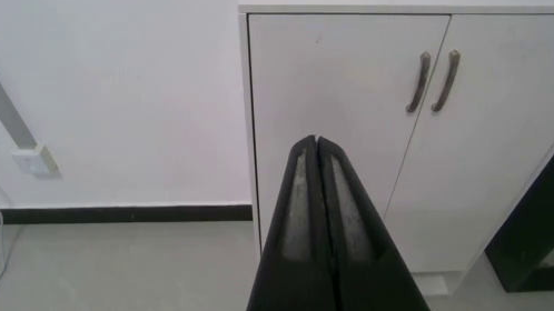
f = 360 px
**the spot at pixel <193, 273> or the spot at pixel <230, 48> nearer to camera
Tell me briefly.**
The closer one is the spot at pixel <230, 48>.

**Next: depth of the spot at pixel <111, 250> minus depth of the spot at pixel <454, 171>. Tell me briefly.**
Around 18.8 inches, I think.

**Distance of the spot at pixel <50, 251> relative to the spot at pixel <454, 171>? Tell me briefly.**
I'd say 47.2 inches.

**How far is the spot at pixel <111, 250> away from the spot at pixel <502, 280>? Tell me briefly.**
48.2 inches

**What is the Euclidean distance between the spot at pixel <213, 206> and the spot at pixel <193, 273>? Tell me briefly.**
That's roughly 8.6 inches.

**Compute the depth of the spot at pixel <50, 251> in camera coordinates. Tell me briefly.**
46.0 inches or so.

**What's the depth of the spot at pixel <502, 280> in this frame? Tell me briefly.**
Around 42.7 inches.

